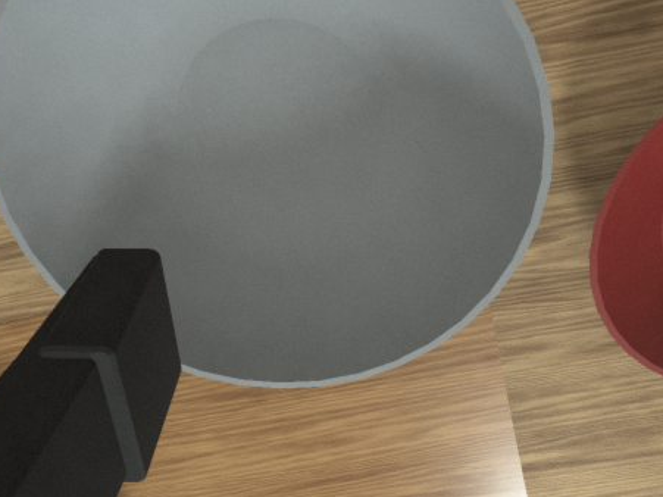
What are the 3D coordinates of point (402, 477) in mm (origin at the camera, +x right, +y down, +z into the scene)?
(37, 118, 357)

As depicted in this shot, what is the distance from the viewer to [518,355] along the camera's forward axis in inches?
12.29

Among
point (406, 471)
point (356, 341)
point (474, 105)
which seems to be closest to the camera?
point (474, 105)

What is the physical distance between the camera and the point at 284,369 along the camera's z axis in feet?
0.87

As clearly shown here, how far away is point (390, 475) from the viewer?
0.36 metres

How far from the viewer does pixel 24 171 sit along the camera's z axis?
0.23 m

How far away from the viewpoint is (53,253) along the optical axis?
0.24m

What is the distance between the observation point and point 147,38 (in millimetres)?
236

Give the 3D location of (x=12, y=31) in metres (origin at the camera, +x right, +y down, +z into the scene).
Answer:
(-0.092, -0.062, 0.204)

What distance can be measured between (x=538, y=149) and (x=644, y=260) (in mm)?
95

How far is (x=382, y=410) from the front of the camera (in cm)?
33.3

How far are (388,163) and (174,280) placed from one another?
0.307ft

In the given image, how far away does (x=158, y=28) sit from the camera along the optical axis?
235mm

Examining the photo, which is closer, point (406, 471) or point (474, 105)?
point (474, 105)

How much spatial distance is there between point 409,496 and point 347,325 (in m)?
0.14

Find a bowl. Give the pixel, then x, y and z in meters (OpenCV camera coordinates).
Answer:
(274, 161), at (-0.022, -0.033, 0.263)

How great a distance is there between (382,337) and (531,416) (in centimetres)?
11.5

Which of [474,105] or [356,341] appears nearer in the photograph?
[474,105]
